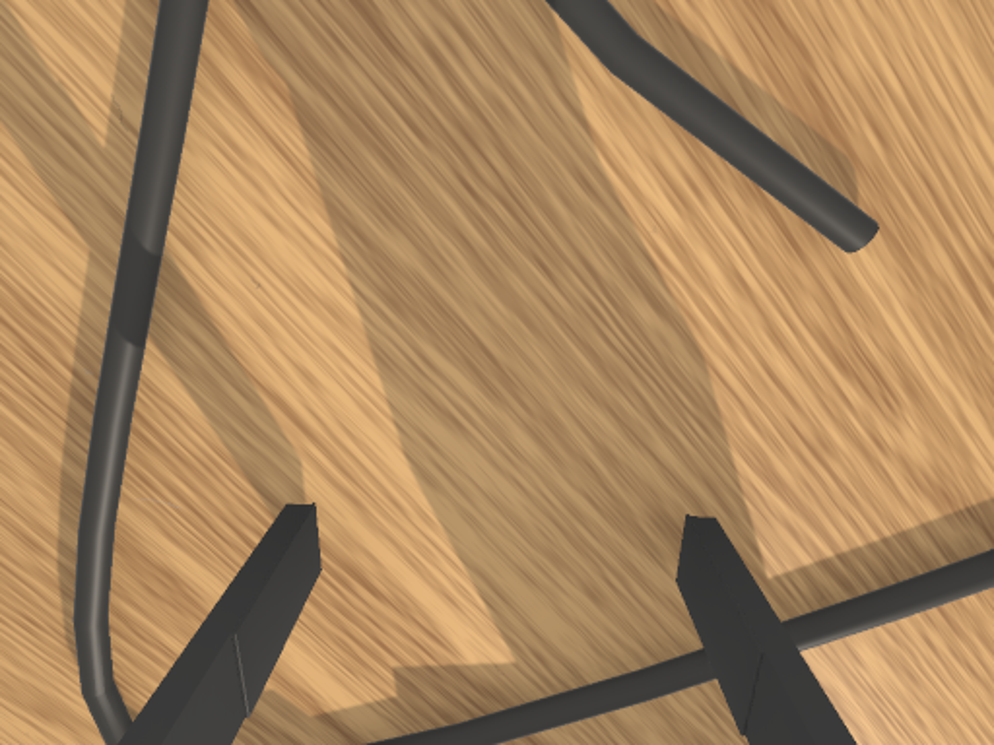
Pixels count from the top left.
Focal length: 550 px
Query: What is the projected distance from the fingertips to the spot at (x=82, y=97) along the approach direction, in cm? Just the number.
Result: 0.5
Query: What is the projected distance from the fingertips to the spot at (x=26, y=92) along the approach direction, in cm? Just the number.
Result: 0.5
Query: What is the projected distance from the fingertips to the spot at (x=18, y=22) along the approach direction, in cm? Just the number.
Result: 0.5
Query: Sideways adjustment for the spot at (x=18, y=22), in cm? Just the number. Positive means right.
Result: -7.4
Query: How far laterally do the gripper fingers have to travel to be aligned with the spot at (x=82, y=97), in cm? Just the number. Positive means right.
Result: -6.7
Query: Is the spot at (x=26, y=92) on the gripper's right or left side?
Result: left
